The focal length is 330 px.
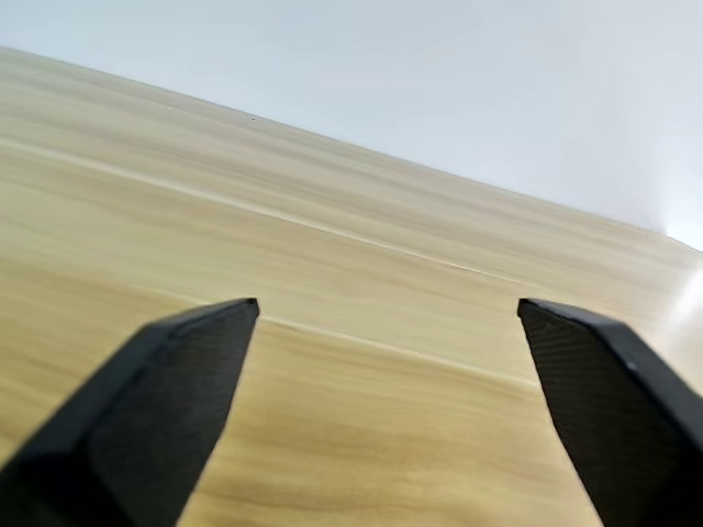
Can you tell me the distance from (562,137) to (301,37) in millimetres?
410

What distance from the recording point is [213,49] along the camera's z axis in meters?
0.476

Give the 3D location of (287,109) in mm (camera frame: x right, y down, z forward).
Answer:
(-106, -266, 510)

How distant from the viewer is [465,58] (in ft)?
1.514

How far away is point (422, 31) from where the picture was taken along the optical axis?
44.8cm

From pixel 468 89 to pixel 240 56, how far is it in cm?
33.1

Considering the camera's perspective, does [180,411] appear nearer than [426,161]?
Yes

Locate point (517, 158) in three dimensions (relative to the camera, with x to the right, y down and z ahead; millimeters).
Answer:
(255, -196, 528)

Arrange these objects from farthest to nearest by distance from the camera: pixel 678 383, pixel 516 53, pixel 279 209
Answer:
pixel 516 53
pixel 279 209
pixel 678 383

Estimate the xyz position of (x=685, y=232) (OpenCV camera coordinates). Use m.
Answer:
(0.570, -0.088, 0.570)

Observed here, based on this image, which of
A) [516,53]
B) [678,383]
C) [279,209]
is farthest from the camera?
[516,53]

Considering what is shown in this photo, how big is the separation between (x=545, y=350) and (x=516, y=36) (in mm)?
529

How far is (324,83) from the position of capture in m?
0.489

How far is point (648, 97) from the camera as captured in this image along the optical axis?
47.1cm

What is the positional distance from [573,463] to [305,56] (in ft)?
1.806

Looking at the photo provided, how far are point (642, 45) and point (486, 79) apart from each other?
8.25 inches

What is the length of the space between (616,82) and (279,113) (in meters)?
0.488

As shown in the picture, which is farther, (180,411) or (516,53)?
(516,53)

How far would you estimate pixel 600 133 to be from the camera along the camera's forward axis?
50.1 centimetres

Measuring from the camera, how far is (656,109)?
18.81 inches

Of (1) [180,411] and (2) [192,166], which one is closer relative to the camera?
(1) [180,411]

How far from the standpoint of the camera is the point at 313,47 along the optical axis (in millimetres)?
466

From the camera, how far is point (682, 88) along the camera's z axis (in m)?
0.460
